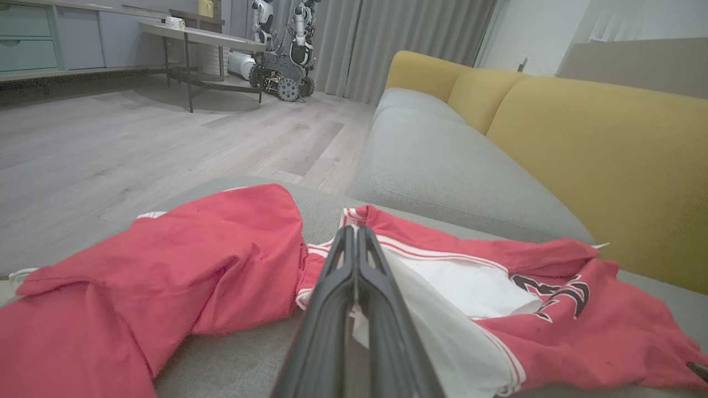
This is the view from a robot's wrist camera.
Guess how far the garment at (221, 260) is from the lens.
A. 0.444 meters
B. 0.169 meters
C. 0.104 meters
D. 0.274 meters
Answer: B
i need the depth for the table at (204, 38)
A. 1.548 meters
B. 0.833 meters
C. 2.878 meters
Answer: A
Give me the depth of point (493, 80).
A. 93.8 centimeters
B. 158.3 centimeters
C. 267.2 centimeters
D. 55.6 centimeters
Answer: B
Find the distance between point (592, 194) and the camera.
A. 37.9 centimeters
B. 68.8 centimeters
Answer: B
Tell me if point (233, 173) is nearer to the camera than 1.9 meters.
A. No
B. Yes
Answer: B
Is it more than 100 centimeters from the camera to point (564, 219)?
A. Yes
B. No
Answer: B
